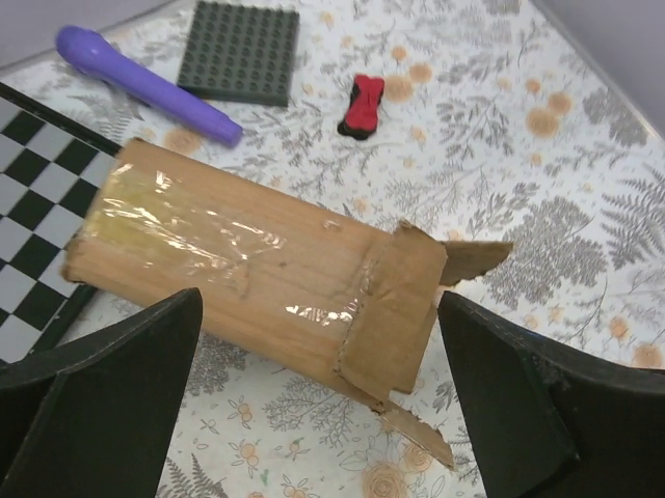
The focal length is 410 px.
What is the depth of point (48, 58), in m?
0.489
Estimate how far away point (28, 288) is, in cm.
38.2
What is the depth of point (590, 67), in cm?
53.2
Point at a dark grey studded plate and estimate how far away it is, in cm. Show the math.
Pixel: (239, 57)
Edge pixels: (186, 46), (293, 61)
Size in the image = √((293 - 186)² + (61 - 46)²) = 108 px
Actual size ≈ 12.5 cm
Distance = focal length × actual size / size in the image = 410 × 12.5 / 108 = 47.5 cm
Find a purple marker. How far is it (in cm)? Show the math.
Pixel: (81, 47)
Edge pixels: (58, 33), (234, 145)
Size in the image = √((234 - 58)² + (145 - 33)²) = 209 px
Actual size ≈ 23.0 cm
Distance = focal length × actual size / size in the image = 410 × 23.0 / 209 = 45.1 cm
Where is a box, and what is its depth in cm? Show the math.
Pixel: (322, 293)
Edge pixels: (73, 240), (427, 340)
Size in the image = √((427 - 73)² + (340 - 240)²) = 368 px
Actual size ≈ 22.0 cm
Distance = focal length × actual size / size in the image = 410 × 22.0 / 368 = 24.5 cm
